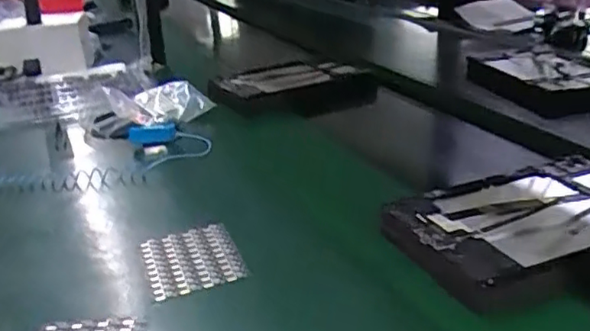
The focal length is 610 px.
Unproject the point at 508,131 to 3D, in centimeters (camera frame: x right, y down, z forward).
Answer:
(26.7, -4.2, 76.6)

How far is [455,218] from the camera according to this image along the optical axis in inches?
21.28

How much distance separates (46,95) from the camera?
1.008 m

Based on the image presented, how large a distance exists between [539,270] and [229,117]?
0.568 metres

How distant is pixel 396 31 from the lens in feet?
4.604

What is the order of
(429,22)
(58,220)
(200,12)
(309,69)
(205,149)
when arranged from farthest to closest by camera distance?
(200,12) > (429,22) > (309,69) > (205,149) > (58,220)

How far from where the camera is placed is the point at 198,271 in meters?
0.519

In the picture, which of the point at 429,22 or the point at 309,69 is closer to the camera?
the point at 309,69

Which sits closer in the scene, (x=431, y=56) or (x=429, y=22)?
(x=431, y=56)

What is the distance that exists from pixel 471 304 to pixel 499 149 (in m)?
0.368

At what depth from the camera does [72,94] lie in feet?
3.355

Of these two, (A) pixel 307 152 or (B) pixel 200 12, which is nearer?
(A) pixel 307 152

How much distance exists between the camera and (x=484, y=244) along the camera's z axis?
49.3 cm

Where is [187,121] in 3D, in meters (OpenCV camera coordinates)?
(-0.152, -0.062, 0.868)

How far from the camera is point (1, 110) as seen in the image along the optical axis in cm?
97.8

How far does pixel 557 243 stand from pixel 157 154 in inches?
19.17

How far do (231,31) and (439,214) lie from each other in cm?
194.6

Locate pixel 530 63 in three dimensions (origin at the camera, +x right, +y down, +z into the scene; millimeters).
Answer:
(392, -170, 1024)

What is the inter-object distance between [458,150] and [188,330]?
1.449 ft

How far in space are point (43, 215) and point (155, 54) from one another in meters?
0.521

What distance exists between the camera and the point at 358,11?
1.700 m

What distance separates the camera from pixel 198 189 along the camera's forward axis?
885 millimetres

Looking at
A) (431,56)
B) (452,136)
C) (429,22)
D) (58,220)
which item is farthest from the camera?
(429,22)
